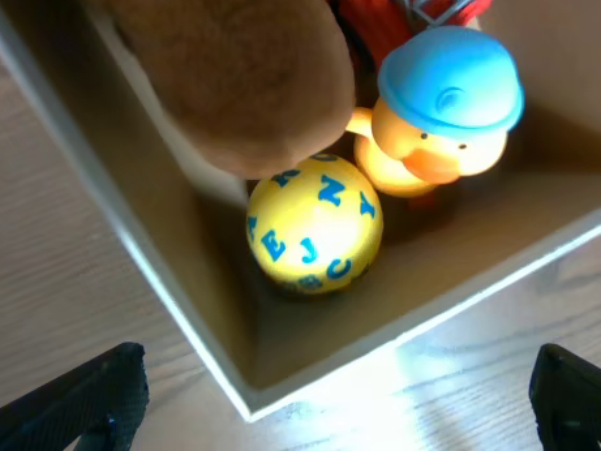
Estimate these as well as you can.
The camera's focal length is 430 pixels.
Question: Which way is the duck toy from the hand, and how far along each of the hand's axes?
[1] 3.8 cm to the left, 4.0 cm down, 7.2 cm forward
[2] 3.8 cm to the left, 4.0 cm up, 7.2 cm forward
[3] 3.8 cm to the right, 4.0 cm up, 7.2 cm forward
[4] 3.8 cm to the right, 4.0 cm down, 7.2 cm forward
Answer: 3

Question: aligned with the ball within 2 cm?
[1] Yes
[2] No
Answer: 1

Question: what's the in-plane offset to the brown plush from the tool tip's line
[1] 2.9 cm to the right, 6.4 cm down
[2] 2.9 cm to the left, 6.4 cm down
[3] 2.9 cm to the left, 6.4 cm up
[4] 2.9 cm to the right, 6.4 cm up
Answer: 3

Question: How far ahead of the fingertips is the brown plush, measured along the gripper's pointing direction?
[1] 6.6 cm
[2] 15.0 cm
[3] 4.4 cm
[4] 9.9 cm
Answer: 1

